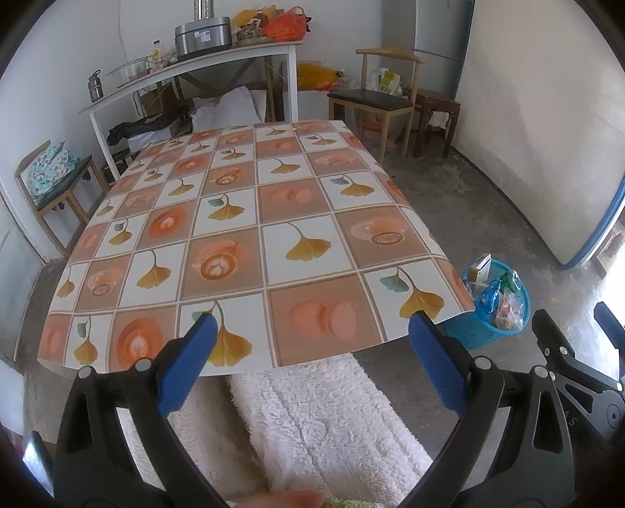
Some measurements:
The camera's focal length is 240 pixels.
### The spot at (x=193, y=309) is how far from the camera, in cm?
22.0

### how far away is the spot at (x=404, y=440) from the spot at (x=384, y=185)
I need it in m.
0.367

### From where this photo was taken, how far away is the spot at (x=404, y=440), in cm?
19.5

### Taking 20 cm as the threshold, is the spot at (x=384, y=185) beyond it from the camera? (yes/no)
Yes.

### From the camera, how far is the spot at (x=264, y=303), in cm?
22.6

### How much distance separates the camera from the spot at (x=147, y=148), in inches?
23.3

